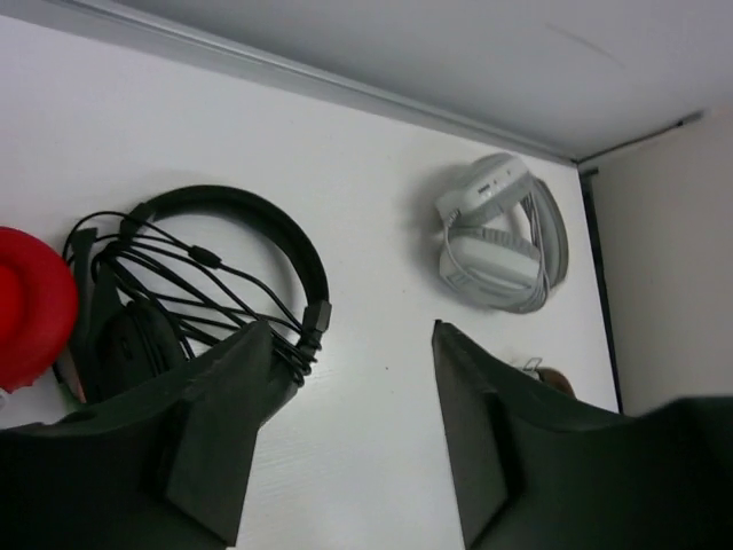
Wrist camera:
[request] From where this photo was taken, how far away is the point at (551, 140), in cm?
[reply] 78.3 centimetres
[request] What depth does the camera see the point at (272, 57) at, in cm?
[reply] 43.6 centimetres
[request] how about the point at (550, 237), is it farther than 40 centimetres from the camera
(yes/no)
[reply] yes
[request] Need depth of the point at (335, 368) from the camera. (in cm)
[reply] 40.7 centimetres
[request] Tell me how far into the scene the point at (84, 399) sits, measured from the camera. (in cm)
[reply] 27.1 centimetres
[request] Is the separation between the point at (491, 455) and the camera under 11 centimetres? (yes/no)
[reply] yes
